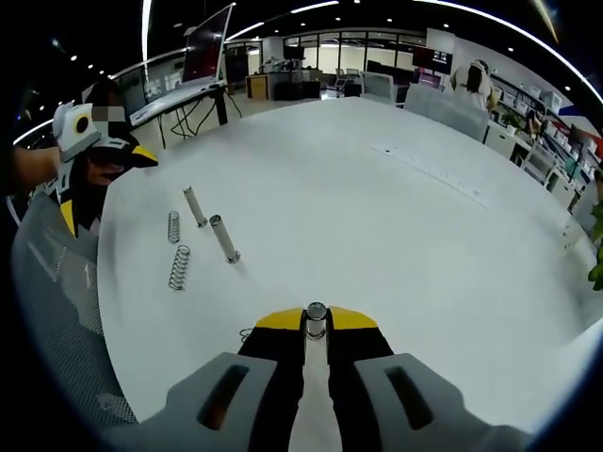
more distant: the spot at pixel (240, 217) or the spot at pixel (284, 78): The spot at pixel (284, 78)
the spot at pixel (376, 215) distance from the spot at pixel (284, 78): 5.177 m
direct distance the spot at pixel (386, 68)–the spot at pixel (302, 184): 5.591 m
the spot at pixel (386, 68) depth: 3.736 m
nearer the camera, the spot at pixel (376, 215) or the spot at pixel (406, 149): The spot at pixel (376, 215)
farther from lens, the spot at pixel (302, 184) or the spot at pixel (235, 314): The spot at pixel (302, 184)
